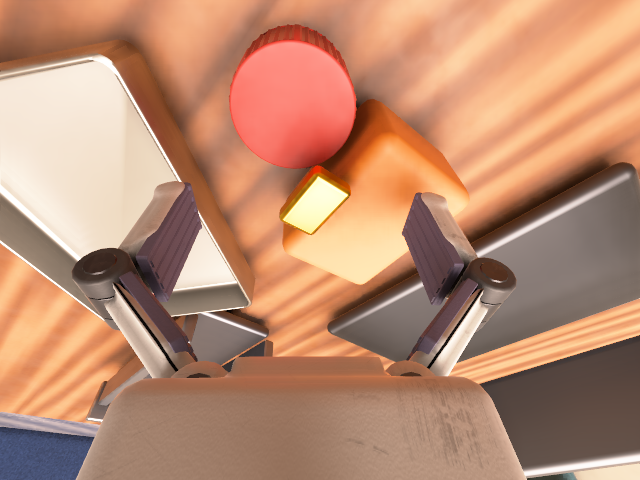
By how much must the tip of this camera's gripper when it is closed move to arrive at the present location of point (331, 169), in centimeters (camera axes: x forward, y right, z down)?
(2.7, 1.3, -2.4)

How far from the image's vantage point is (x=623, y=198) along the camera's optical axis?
0.658 feet

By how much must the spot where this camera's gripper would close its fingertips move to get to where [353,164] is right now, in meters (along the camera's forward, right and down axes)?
(0.008, 0.023, -0.022)

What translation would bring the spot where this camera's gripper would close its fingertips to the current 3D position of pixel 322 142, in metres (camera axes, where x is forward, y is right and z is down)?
(0.016, 0.008, -0.036)

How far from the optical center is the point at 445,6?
0.141 meters

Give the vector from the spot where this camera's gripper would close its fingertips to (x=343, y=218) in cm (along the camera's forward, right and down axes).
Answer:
(2.4, 1.9, 0.3)

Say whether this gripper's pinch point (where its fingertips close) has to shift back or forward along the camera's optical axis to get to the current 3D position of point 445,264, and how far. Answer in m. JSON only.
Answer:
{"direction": "back", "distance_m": 0.032}

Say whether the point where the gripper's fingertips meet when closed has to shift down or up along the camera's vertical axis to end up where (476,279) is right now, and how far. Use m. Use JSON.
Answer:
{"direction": "down", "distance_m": 0.027}

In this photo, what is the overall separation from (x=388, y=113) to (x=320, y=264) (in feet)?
0.311

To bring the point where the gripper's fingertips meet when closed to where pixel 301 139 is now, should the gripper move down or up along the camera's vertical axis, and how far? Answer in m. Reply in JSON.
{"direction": "up", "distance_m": 0.037}

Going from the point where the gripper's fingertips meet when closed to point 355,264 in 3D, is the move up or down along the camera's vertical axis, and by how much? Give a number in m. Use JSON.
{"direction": "down", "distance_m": 0.030}

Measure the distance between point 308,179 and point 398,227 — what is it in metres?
0.062

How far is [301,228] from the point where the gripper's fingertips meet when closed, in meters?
0.019

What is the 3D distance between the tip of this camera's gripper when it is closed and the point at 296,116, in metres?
0.046

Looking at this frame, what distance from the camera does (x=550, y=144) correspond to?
195 mm

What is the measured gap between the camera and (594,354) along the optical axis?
29.1 cm

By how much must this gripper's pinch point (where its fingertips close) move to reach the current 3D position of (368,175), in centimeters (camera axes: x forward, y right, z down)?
(0.6, 3.0, -1.7)

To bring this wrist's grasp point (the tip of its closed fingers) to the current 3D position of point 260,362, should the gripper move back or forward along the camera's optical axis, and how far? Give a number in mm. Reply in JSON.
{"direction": "back", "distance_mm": 74}

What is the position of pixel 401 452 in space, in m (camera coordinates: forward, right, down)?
(0.047, 0.013, 0.034)

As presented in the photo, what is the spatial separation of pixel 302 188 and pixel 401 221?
2.40 inches
